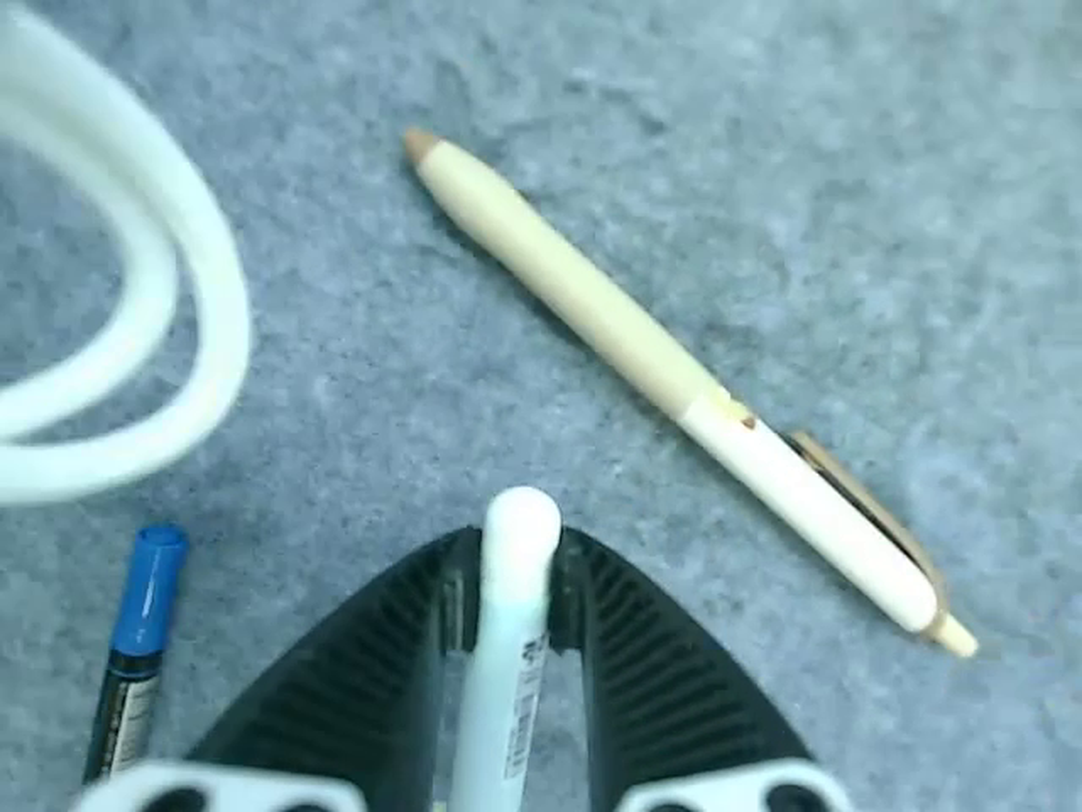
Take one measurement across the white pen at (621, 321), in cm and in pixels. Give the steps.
Physical size ~ 14.4 cm
Opposite edges: (408, 130), (977, 641)
Size in pixels = sqrt((977 - 408)**2 + (641 - 130)**2) = 765 px
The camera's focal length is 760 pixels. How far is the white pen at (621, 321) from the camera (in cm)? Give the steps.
Depth = focal length * physical size / size in pixels = 760 * 14.4 / 765 = 14.3 cm
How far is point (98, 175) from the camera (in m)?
0.13
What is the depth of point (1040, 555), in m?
0.15
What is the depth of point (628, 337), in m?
0.13
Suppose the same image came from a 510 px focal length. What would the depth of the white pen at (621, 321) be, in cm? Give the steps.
Depth = focal length * physical size / size in pixels = 510 * 14.4 / 765 = 9.6 cm
